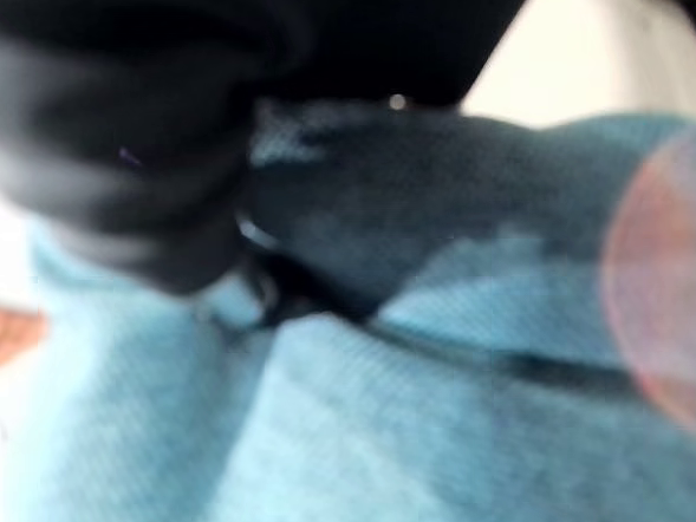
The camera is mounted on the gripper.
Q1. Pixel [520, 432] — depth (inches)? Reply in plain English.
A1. Its depth is about 3 in.

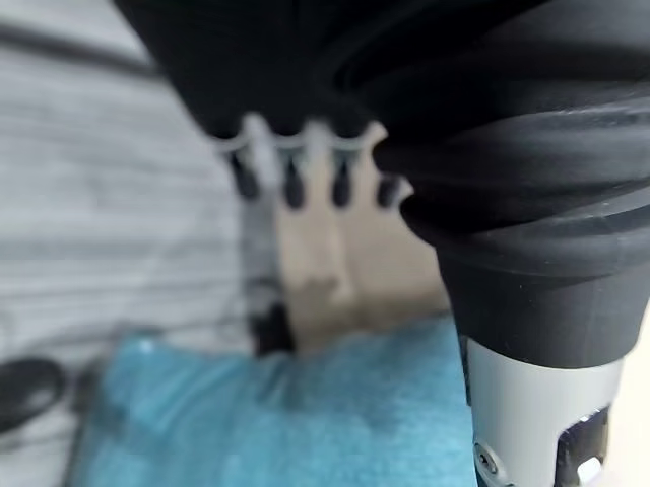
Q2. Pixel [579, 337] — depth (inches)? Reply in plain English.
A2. Its depth is about 3 in.

